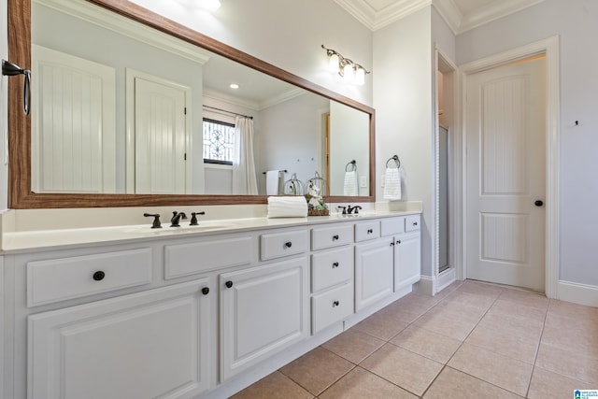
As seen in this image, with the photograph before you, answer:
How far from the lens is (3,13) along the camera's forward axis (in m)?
1.01

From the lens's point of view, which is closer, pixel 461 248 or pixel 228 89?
pixel 228 89

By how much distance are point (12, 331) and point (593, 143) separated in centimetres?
375

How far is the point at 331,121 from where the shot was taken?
2.58 m

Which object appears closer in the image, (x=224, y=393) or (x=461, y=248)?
(x=224, y=393)

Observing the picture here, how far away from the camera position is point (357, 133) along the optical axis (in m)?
2.86

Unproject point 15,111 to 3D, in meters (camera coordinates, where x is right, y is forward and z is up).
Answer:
(-1.13, 1.12, 0.35)

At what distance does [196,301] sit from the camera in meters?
1.15

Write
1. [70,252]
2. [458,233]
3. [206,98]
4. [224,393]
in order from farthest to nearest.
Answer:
[458,233] > [206,98] > [224,393] > [70,252]

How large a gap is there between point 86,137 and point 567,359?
2791mm

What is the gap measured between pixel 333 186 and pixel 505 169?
6.19ft

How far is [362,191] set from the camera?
2.89m

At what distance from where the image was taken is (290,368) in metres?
1.55

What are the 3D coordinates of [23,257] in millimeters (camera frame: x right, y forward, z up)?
(-776, 792, -163)

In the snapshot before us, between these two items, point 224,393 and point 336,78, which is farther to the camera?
point 336,78

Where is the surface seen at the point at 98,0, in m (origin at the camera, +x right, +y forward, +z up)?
(-0.94, 1.32, 0.93)

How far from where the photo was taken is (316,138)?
2.45 meters

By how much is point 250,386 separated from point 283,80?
1.98 meters

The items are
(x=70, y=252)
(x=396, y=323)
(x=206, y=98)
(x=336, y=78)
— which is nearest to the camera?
(x=70, y=252)

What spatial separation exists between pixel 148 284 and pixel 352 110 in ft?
7.90

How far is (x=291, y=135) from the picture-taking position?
2221 mm

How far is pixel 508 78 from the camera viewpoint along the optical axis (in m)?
2.92

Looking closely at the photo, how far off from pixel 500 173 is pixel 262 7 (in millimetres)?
2800
